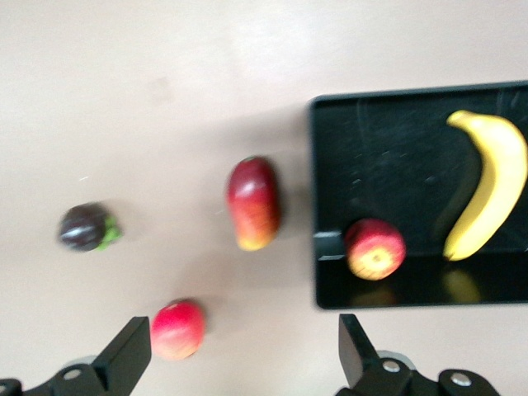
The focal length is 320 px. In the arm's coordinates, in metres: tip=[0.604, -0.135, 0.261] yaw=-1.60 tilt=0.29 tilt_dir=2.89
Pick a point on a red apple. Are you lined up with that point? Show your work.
Red apple: pixel (374, 243)
Where the gripper would land: (269, 184)
Error right in the picture ≈ 0.125 m
Error up in the picture ≈ -0.070 m
Picture right, in the arm's axes = (cos(yaw), sin(yaw)) = (cos(-1.60), sin(-1.60)) = (-0.029, -1.000)
Picture up, in the arm's axes = (-sin(yaw), cos(yaw)) = (1.000, -0.029)
Move = error right × picture right + error up × picture up = 0.125 × (-0.029, -1.000) + (-0.070) × (1.000, -0.029) = (-0.074, -0.123) m
Goal = tip + move = (0.604, -0.135) + (-0.074, -0.123) = (0.530, -0.258) m
Distance to move = √((-0.074)² + (-0.123)²) = 0.144 m
Lined up (within 0.02 m)? 0.144 ≥ 0.02, so no
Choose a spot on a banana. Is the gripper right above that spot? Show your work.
Banana: pixel (499, 142)
Where the gripper would land: (269, 184)
Error right in the picture ≈ 0.252 m
Error up in the picture ≈ 0.047 m
Picture right, in the arm's axes = (cos(yaw), sin(yaw)) = (cos(-1.60), sin(-1.60)) = (-0.029, -1.000)
Picture up, in the arm's axes = (-sin(yaw), cos(yaw)) = (1.000, -0.029)
Move = error right × picture right + error up × picture up = 0.252 × (-0.029, -1.000) + 0.047 × (1.000, -0.029) = (0.040, -0.253) m
Goal = tip + move = (0.604, -0.135) + (0.040, -0.253) = (0.644, -0.388) m
Distance to move = √(0.040² + (-0.253)²) = 0.256 m
Lined up (within 0.02 m)? 0.256 ≥ 0.02, so no
